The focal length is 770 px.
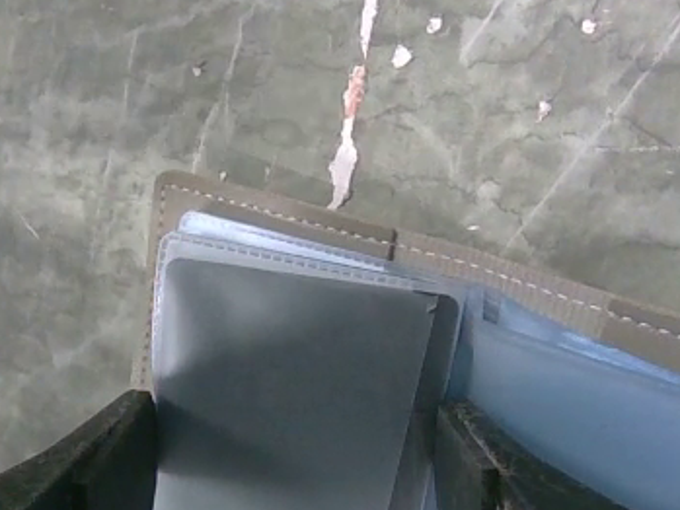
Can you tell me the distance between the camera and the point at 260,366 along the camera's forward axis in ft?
0.47

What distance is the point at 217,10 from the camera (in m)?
0.18

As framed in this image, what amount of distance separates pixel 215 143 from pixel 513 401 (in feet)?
0.30

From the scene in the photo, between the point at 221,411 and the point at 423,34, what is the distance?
0.267ft

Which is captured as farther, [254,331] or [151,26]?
[151,26]

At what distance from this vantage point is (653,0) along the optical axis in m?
0.13

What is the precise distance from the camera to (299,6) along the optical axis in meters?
0.16

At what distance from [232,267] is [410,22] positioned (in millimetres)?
58

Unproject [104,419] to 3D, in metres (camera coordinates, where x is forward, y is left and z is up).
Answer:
(0.126, 0.039, -0.028)

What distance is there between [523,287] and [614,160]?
27mm

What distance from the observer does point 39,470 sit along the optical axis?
0.329 ft

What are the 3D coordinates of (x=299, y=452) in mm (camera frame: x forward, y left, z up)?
(146, 8, -38)

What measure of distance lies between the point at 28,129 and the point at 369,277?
0.13 m

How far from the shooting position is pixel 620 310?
13.2 centimetres

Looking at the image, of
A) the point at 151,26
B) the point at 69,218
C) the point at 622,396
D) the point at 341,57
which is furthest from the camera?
the point at 69,218

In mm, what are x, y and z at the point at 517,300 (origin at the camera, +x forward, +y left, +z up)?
(141, -32, -9)

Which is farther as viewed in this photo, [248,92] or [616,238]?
[248,92]

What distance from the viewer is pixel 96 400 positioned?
0.22 meters

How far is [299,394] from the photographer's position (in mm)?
144

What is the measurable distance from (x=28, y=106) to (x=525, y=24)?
5.70 inches

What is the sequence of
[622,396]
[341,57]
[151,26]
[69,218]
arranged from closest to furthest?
[622,396] → [341,57] → [151,26] → [69,218]

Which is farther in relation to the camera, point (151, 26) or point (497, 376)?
point (151, 26)

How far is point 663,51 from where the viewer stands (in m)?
0.13
